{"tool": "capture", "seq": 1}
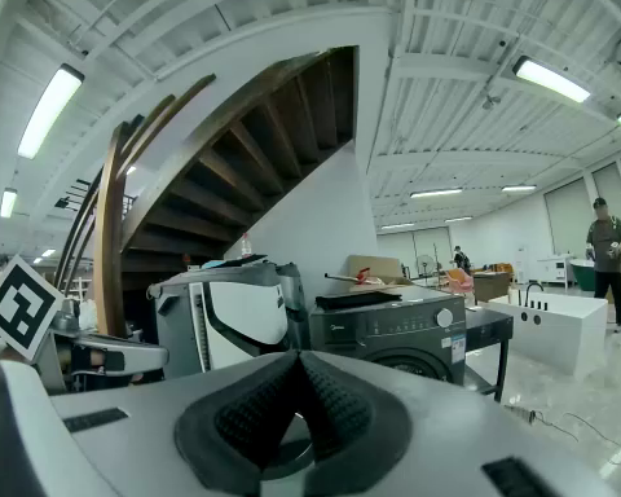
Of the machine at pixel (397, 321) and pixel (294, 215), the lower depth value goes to the machine at pixel (397, 321).
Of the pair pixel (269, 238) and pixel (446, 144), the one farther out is pixel (446, 144).
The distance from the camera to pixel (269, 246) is 7.9 ft.
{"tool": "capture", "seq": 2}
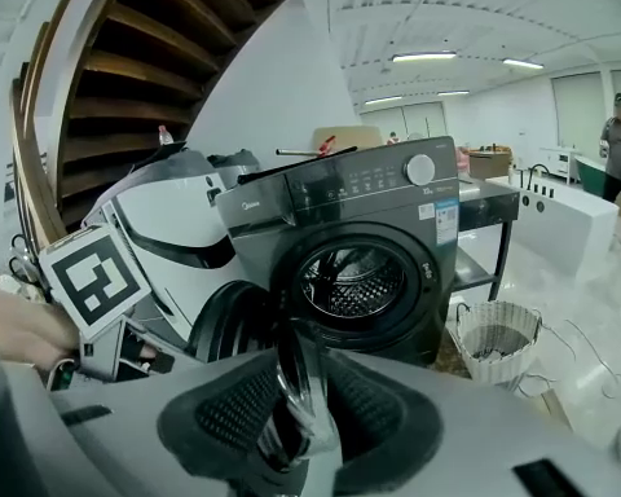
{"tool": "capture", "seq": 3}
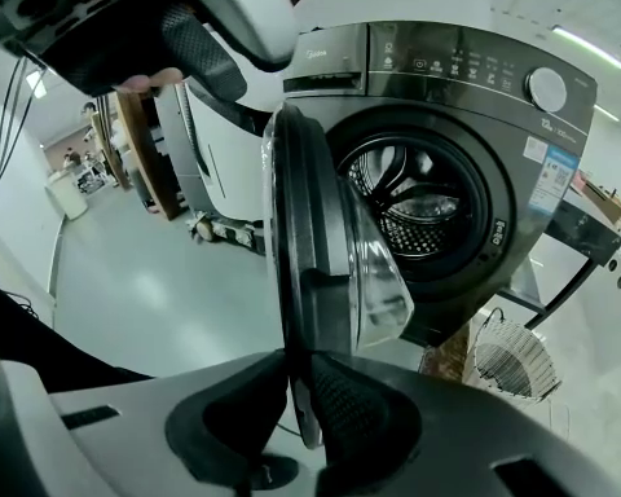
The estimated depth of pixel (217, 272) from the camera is 3.7 ft.
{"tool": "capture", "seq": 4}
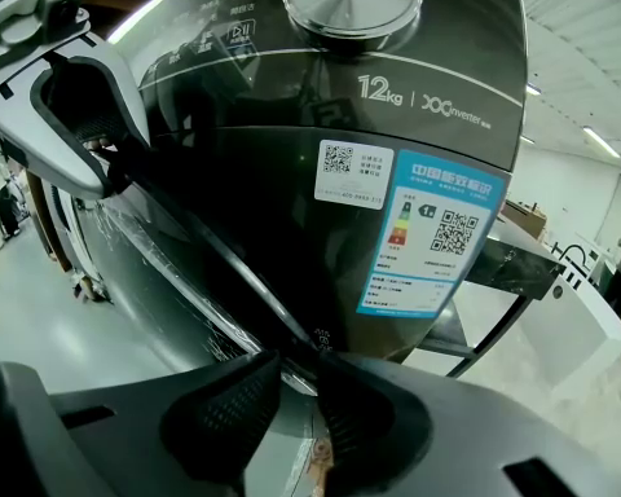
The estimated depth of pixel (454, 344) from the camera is 2.5 ft.
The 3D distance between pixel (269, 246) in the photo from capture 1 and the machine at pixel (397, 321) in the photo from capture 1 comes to 6.4 ft.
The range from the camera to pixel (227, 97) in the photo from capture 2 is 5.3 ft.
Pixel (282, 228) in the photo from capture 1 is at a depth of 8.0 ft.
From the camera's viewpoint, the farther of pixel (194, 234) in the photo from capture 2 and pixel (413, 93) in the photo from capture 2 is pixel (413, 93) in the photo from capture 2.
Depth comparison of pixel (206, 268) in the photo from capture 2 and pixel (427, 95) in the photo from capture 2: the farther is pixel (427, 95) in the photo from capture 2.
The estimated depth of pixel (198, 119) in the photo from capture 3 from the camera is 2.3 ft.
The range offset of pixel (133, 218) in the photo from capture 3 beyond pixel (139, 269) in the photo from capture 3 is 1.8 ft.
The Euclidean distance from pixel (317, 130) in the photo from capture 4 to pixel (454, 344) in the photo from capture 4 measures 3.6 ft.
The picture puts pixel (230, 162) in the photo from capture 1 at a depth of 5.4 ft.
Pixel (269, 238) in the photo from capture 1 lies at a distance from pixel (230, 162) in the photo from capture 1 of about 3.5 ft.
